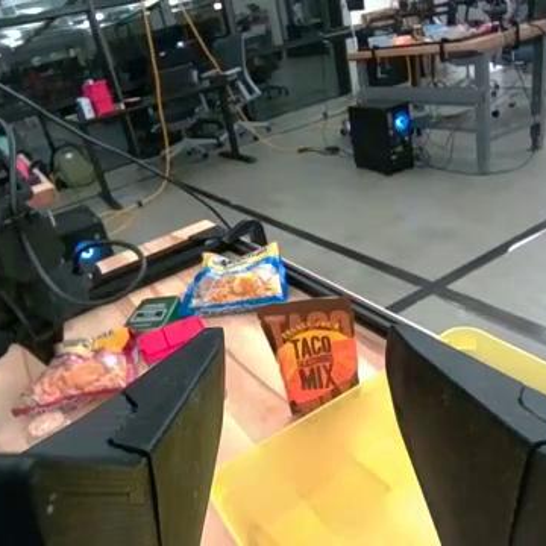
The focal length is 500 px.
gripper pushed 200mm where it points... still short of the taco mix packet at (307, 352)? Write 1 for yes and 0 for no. 1
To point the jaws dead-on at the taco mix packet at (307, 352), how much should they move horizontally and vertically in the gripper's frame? right: 22mm, down: 159mm
